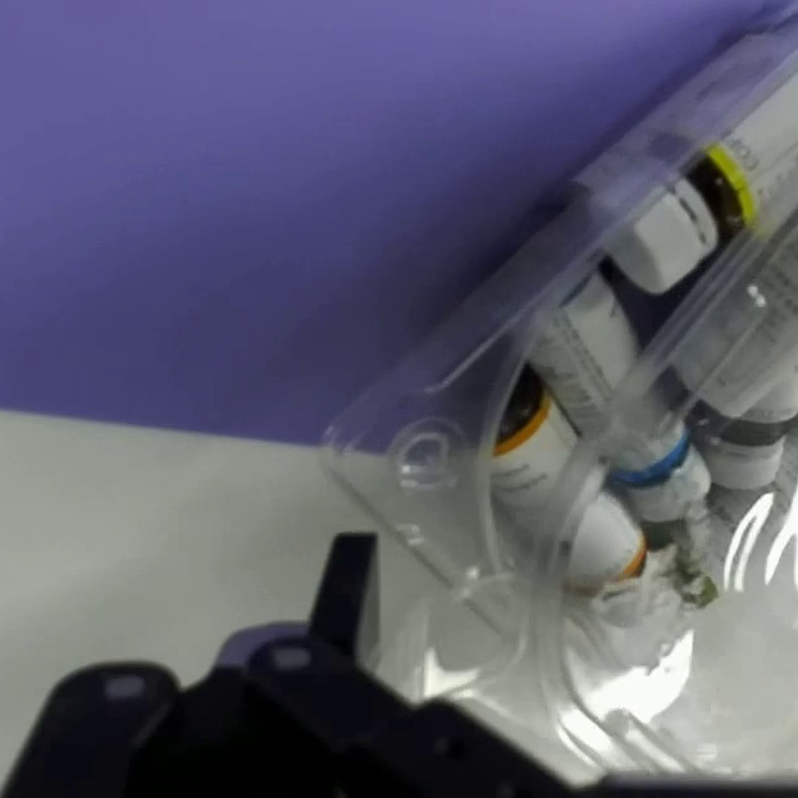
> What would you say the width of the white cap at pixel (667,241) is (meters)?
0.021
> From where this photo was taken, how far away is the white cap at pixel (667,241) (meters)?
0.174
